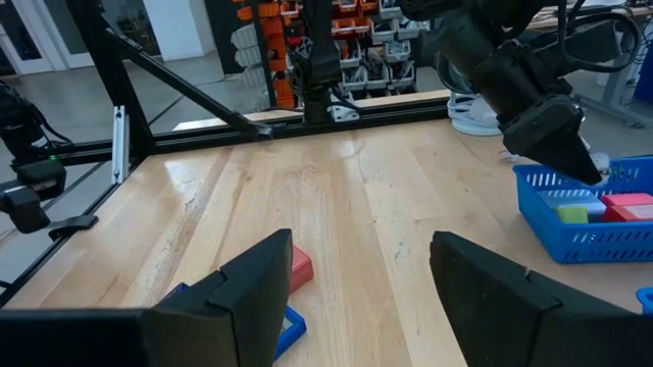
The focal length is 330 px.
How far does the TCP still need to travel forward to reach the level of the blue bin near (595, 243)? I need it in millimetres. 162
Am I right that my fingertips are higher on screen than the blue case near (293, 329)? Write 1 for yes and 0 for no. 1
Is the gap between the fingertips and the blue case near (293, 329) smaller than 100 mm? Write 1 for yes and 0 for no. 0
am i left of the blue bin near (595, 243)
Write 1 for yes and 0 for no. 1
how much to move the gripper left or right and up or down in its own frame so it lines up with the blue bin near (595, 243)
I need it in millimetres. right by 230, down by 99
